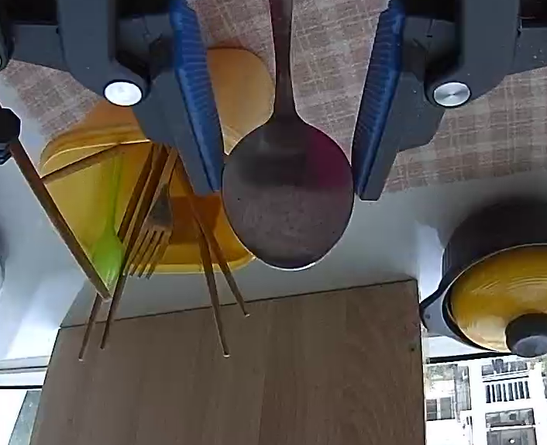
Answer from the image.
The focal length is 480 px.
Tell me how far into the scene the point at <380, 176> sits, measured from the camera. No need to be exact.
0.11 meters
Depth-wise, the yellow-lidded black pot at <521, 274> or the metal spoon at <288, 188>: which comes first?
The metal spoon
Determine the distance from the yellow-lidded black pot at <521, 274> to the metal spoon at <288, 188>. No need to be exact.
0.31 meters
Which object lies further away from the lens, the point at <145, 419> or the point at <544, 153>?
The point at <145, 419>
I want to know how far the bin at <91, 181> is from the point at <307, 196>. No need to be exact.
0.26 meters
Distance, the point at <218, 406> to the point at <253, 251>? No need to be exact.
0.43 meters
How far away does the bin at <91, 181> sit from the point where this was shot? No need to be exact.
0.34 meters
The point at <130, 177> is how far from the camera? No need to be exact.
0.36 meters
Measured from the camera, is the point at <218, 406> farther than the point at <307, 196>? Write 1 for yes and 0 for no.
1
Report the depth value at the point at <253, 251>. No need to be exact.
0.12 meters
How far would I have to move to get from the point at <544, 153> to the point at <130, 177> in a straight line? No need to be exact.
0.35 meters
